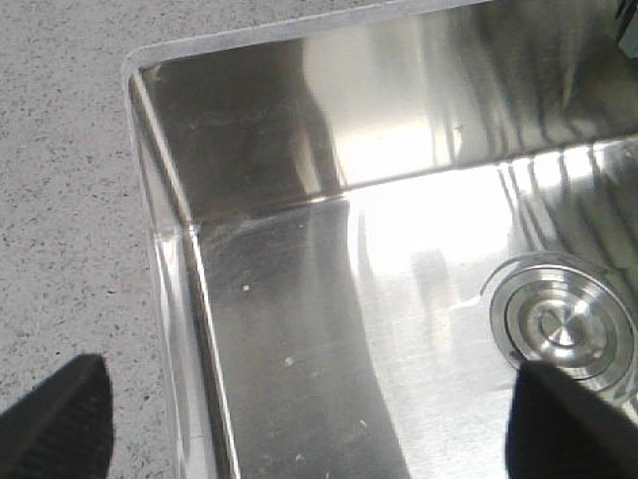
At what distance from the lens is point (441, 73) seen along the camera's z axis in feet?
1.680

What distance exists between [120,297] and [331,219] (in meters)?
0.282

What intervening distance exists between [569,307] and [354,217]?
0.617ft

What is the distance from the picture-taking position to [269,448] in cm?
49.4

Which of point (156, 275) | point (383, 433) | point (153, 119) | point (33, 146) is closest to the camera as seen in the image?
point (156, 275)

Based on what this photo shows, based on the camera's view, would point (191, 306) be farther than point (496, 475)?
Yes

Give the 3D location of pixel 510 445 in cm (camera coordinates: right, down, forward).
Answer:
(3.2, 3.5, 11.8)

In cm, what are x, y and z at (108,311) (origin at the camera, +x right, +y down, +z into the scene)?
(-10.5, 3.6, 33.0)

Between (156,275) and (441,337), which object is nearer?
(156,275)

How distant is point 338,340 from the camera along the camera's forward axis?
53.7 cm

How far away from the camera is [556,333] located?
0.550 m

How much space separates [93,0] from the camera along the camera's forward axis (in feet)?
1.447

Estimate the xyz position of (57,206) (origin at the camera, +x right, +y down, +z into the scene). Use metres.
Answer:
(-0.144, -0.018, 0.359)

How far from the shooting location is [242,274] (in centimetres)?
56.1

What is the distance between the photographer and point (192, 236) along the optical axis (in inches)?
22.50

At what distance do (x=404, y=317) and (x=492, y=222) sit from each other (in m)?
0.122

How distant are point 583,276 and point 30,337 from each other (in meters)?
0.440

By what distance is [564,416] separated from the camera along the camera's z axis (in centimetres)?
10.0

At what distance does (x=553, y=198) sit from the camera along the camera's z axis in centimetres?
61.1

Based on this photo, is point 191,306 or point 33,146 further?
point 191,306

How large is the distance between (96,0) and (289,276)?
26.1 centimetres

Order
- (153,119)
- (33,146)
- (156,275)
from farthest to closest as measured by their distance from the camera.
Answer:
(153,119)
(33,146)
(156,275)

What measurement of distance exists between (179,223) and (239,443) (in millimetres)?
189
